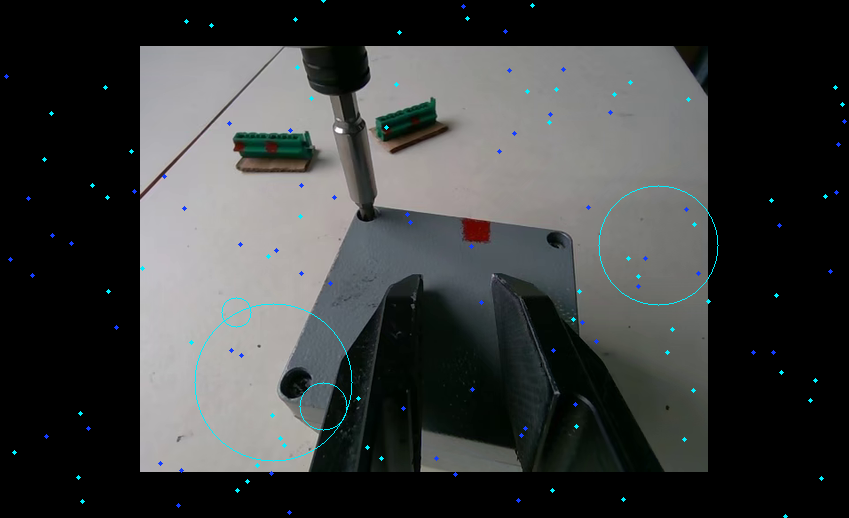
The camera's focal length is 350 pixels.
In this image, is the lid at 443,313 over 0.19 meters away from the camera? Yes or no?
No.

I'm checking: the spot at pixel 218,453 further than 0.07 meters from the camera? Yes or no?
Yes.

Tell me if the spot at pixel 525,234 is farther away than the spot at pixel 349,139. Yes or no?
Yes.

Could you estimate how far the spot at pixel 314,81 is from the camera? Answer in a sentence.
From the lens, the spot at pixel 314,81 is about 0.076 meters away.

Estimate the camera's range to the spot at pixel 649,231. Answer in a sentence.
From the viewpoint of this photo, the spot at pixel 649,231 is 0.195 meters away.

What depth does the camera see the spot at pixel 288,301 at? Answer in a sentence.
The spot at pixel 288,301 has a depth from the camera of 0.167 meters.

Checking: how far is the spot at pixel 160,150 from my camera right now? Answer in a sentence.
In camera coordinates, the spot at pixel 160,150 has a depth of 0.239 meters.

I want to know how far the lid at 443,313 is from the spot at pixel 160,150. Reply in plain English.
Straight-line distance, the lid at 443,313 to the spot at pixel 160,150: 0.254 meters.

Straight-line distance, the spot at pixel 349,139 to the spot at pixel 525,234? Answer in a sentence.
distance from the spot at pixel 349,139 to the spot at pixel 525,234 is roughly 0.064 meters

